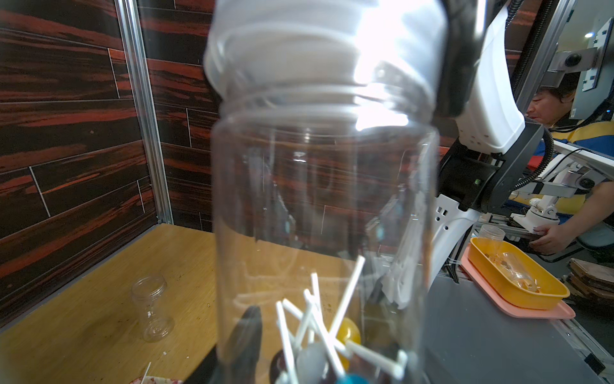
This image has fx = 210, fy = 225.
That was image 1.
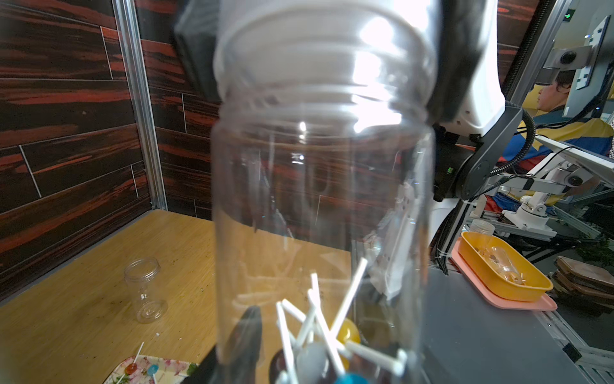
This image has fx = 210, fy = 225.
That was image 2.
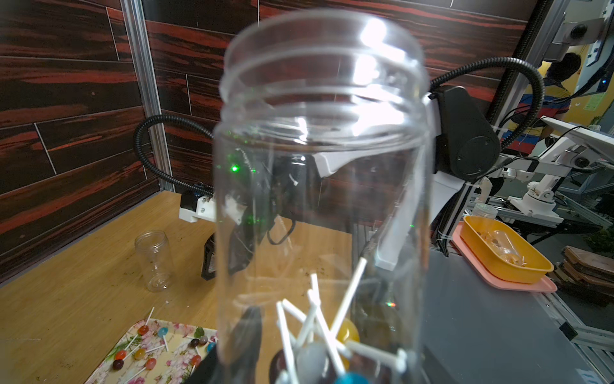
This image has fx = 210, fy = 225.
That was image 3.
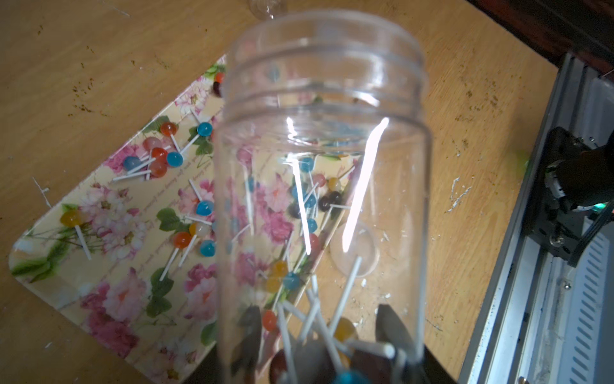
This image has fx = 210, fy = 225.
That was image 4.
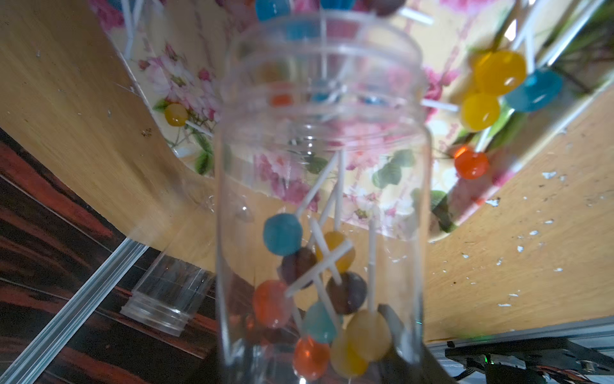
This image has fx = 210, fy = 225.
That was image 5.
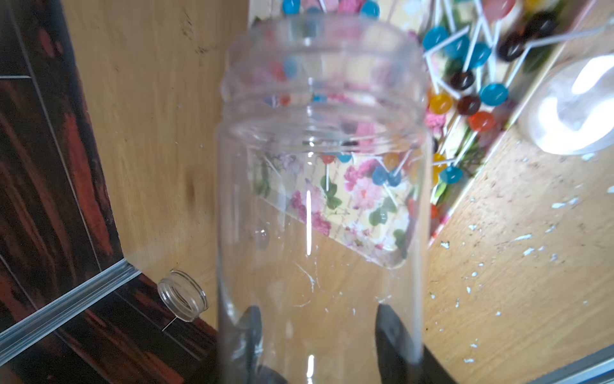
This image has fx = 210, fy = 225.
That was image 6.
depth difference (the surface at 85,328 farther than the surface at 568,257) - 322 millimeters.
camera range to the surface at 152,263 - 458 millimeters.
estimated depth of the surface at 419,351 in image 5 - 70 millimeters.
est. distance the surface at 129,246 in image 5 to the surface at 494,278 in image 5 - 743 millimeters.
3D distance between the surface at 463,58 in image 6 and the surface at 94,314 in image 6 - 816 millimeters.
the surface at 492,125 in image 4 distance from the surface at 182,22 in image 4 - 459 millimeters.
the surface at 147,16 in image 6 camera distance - 226 millimeters.
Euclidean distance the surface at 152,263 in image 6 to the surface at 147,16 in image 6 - 425 millimeters.
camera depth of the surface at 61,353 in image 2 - 370 millimeters.
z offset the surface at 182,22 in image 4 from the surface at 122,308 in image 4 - 99 millimeters.
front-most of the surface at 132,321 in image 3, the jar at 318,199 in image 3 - The jar at 318,199 in image 3.
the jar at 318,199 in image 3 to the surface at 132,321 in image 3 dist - 498 millimeters.
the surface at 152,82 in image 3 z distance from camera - 667 millimeters.
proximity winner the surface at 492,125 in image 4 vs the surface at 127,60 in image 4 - The surface at 127,60 in image 4.
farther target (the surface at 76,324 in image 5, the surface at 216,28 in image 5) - The surface at 76,324 in image 5.
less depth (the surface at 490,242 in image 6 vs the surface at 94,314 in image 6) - The surface at 490,242 in image 6.
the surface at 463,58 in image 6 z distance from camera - 144 millimeters.
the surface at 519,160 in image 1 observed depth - 295 millimeters.
